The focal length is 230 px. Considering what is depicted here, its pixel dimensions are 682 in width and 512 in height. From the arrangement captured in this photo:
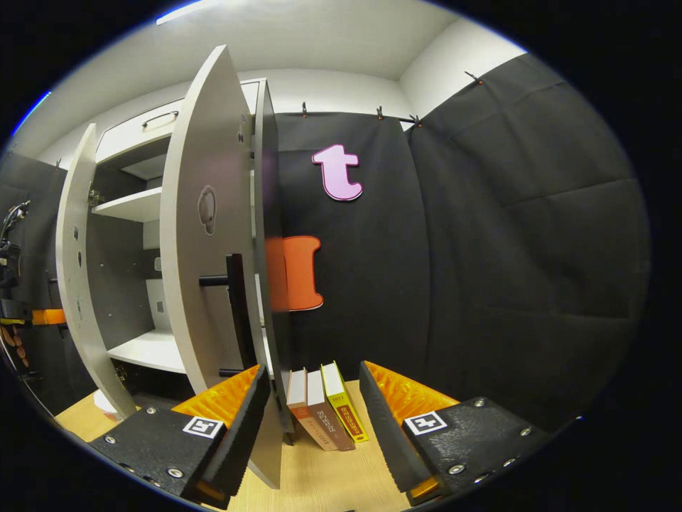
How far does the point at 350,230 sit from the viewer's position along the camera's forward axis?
2.553ft

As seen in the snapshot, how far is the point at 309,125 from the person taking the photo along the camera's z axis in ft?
2.681

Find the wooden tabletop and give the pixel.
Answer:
(323, 476)

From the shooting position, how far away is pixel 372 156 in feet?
2.810

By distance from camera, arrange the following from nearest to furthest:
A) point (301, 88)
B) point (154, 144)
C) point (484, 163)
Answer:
point (154, 144) → point (484, 163) → point (301, 88)

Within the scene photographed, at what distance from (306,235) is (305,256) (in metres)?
0.082

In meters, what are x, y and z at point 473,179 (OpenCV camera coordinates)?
(0.508, -0.321, 0.706)

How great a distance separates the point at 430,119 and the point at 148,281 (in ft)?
4.638

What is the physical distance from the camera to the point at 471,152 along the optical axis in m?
0.694

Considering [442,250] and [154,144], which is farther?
[442,250]

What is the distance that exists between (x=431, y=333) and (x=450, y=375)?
219 mm

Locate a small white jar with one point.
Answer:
(103,404)

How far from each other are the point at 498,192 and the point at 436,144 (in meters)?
0.437

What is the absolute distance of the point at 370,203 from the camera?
81.4cm

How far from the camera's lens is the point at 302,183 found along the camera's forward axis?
756mm

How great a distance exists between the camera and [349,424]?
0.246 m

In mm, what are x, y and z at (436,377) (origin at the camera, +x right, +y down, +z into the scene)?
(407, 546, 740)

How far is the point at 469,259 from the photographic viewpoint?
727 millimetres

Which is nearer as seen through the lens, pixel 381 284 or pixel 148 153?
pixel 148 153
